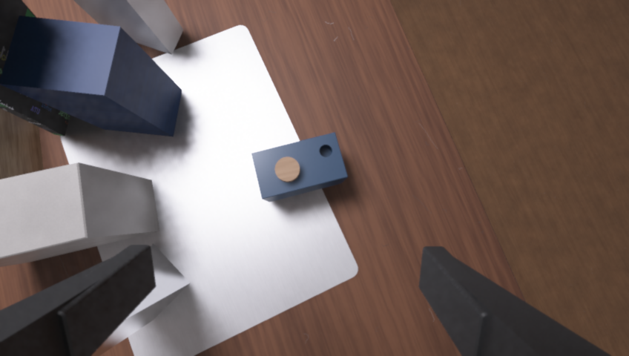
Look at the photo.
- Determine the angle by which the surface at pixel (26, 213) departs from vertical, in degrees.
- 90°
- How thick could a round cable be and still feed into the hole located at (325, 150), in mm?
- 11 mm
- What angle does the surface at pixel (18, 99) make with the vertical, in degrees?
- 22°
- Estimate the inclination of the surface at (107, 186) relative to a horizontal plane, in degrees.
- 90°
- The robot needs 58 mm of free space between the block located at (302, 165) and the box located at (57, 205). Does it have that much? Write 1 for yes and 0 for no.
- 1
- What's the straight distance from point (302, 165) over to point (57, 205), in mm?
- 171 mm
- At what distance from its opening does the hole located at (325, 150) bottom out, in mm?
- 11 mm
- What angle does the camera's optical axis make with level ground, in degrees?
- 81°
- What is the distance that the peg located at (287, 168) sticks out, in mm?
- 7 mm
